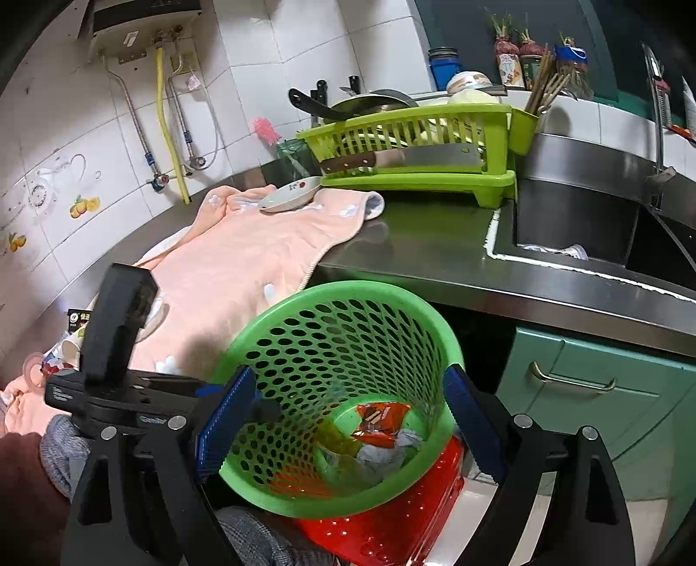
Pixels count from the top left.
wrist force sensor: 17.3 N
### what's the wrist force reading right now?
The wrist force sensor reads 17.3 N.

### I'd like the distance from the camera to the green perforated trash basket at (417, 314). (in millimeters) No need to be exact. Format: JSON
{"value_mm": 271}

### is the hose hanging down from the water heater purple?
No, the thick hose hanging from the heater is yellow, with grey ones beside it.

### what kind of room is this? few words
a home-style kitchen

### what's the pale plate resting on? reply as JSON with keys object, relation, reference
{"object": "plate", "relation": "on", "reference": "pink towel"}

